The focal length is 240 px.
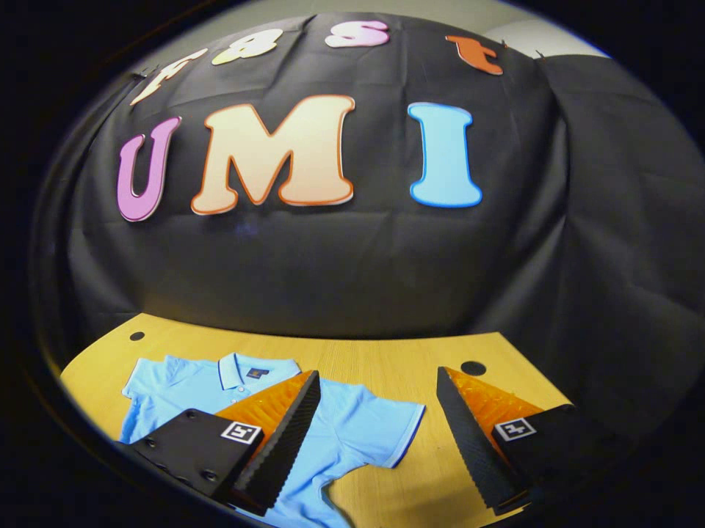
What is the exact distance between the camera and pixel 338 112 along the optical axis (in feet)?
1.373

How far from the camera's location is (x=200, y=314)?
1.655 ft

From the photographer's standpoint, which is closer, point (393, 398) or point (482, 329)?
point (393, 398)

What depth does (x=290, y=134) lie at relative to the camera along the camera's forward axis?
417 mm

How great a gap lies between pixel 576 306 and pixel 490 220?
43.6cm

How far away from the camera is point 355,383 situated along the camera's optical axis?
370 millimetres

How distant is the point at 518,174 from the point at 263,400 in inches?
26.72

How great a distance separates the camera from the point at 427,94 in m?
0.419

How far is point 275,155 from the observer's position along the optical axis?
0.420 meters

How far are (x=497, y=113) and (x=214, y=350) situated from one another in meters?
0.982

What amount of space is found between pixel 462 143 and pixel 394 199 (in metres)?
0.238

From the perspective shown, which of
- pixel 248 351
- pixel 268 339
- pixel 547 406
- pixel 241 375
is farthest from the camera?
pixel 268 339

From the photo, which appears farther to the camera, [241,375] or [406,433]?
[241,375]

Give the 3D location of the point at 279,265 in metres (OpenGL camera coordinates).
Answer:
(-0.154, -0.002, -0.478)

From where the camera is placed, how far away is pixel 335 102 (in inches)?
16.32

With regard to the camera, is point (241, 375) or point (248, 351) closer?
point (241, 375)

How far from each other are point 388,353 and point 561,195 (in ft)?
2.334

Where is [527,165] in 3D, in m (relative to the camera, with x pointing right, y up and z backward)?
(0.457, 0.311, -0.447)

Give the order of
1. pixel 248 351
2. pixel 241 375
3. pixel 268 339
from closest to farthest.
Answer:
1. pixel 241 375
2. pixel 248 351
3. pixel 268 339

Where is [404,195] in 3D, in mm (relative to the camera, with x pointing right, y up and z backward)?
(102, 159, -452)

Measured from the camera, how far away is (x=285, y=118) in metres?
0.413

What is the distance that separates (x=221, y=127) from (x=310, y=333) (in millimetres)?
595

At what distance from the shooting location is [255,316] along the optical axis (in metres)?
0.511
